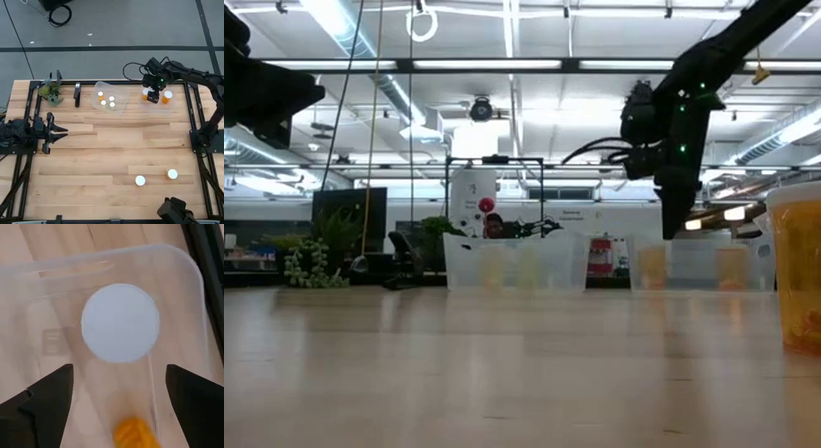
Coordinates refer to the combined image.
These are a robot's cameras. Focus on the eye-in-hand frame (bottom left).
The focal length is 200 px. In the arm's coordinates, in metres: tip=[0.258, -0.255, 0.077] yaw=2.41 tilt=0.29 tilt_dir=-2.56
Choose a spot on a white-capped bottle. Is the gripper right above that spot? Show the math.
White-capped bottle: at (119, 322)
Going straight down, the gripper lands at: (119, 366)
Gap right in the picture ≈ -0.001 m
Gap up in the picture ≈ 0.026 m
Picture right, in the arm's axes = (cos(yaw), sin(yaw)) = (cos(2.41), sin(2.41)) = (-0.744, 0.668)
Picture up, in the arm's axes = (-sin(yaw), cos(yaw)) = (-0.668, -0.744)
Move = gap right × picture right + gap up × picture up = -0.001 × (-0.744, 0.668) + 0.026 × (-0.668, -0.744) = (-0.017, -0.020) m
Target = tip + move = (0.258, -0.255) + (-0.017, -0.020) = (0.241, -0.275) m
Length of the move = √((-0.017)² + (-0.020)²) = 0.026 m
Lined up (within 0.02 m)? 0.026 ≥ 0.02, so no
